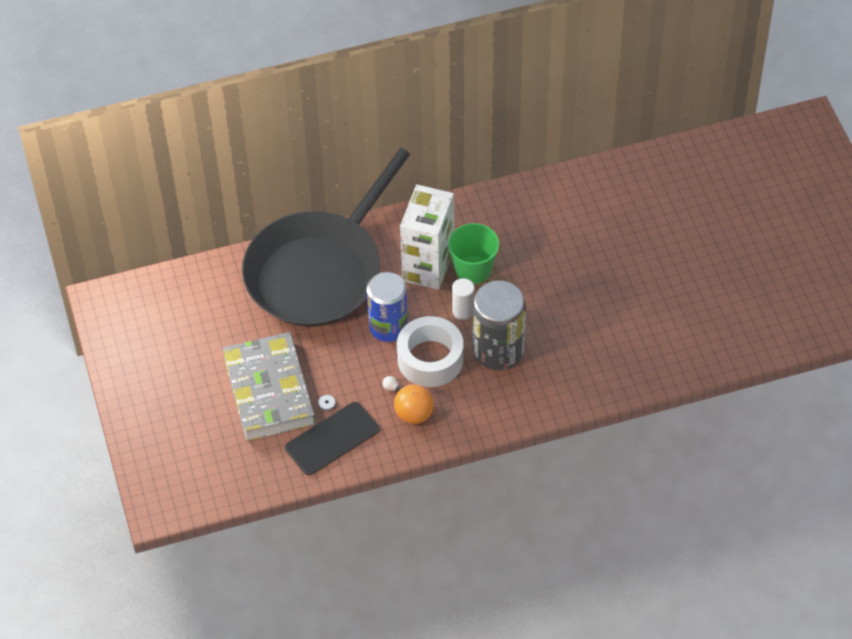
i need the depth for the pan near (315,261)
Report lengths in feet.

12.9

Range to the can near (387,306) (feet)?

12.3

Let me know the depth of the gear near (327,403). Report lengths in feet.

12.4

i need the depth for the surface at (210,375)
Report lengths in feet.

12.5

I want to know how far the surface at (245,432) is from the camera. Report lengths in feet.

12.3

